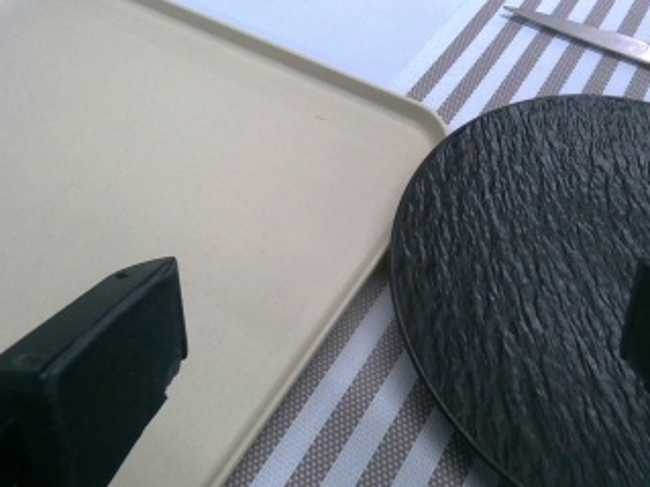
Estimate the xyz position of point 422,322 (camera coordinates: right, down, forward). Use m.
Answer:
(0.040, 0.032, 0.176)

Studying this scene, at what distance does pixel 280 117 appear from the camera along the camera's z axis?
0.27m

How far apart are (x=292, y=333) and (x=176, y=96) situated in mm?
176

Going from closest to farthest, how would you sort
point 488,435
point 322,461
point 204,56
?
1. point 488,435
2. point 322,461
3. point 204,56

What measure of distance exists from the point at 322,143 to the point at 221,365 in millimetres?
133

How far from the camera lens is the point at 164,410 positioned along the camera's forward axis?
0.19m

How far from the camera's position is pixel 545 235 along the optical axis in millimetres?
199

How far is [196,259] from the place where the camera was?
225mm

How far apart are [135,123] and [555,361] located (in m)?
0.26

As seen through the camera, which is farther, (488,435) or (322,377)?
(322,377)

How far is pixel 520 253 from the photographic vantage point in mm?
196

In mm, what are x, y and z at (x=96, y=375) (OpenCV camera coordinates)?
(-33, 19, 66)

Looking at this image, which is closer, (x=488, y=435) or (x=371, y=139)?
(x=488, y=435)

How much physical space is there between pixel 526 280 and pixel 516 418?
0.06m

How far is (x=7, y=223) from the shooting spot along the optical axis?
9.72 inches

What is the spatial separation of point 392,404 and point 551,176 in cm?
13.6

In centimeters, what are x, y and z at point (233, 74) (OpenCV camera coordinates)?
(-5.9, -11.0, 29.2)

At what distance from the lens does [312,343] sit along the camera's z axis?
7.58 inches

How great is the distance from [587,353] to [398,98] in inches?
6.59

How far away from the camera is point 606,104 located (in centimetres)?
22.4

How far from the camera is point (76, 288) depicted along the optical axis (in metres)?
0.22

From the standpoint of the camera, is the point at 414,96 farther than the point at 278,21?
No

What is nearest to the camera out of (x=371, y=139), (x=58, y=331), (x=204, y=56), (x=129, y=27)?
(x=58, y=331)
